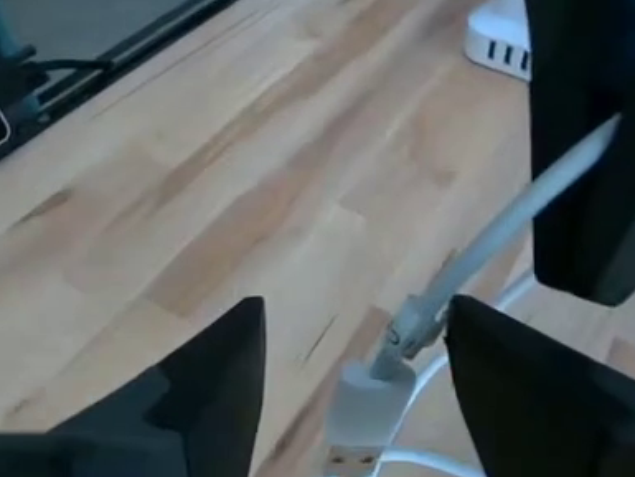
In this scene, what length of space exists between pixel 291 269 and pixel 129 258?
76 millimetres

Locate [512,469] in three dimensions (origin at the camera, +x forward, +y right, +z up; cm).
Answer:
(8.1, 2.9, -3.5)

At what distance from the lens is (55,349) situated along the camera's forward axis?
216 millimetres

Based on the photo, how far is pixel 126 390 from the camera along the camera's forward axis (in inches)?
2.62

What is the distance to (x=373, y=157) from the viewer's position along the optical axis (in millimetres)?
283

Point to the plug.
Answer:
[363,416]

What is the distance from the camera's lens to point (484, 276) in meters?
0.228

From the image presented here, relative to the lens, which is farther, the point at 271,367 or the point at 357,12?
the point at 357,12

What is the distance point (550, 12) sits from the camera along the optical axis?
0.091 m

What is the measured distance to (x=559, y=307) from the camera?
0.216m

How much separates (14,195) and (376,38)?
9.74 inches

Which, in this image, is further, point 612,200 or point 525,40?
point 525,40

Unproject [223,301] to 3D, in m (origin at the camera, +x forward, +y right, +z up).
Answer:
(0.228, -0.040, -0.027)

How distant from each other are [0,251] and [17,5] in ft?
7.749

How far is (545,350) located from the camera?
0.262ft

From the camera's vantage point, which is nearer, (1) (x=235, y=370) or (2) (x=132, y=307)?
(1) (x=235, y=370)

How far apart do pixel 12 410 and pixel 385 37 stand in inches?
12.16

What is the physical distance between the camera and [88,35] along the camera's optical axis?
6.382 feet
